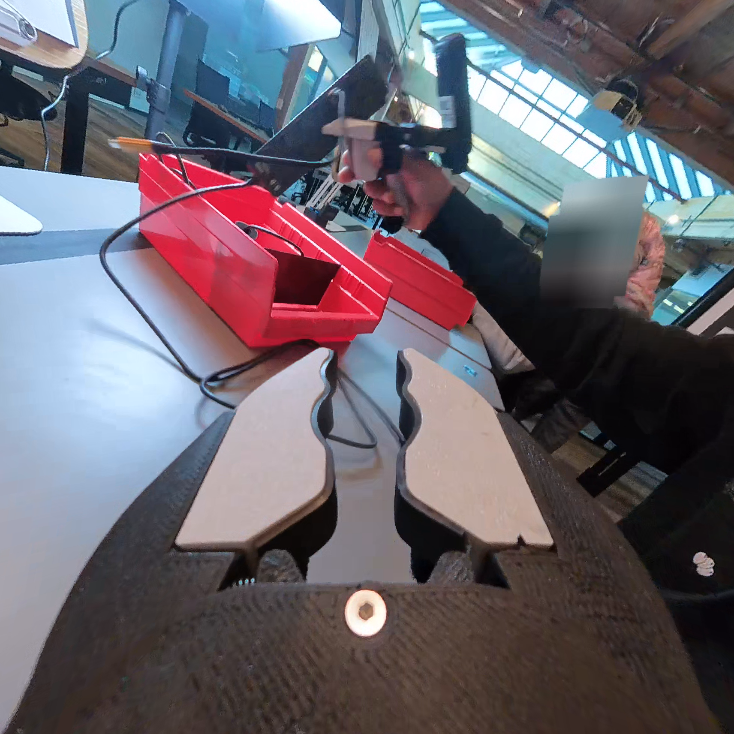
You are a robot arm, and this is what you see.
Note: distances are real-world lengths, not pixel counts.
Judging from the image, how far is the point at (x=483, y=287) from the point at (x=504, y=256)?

45 mm.

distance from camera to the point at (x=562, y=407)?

1047 mm.

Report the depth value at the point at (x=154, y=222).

435 mm.

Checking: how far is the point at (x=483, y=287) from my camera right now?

459 mm.

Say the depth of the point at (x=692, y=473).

317 mm.

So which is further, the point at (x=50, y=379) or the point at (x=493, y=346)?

The point at (x=493, y=346).

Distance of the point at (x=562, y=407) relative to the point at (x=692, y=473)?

788 mm.

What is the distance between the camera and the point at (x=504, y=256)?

442 mm.

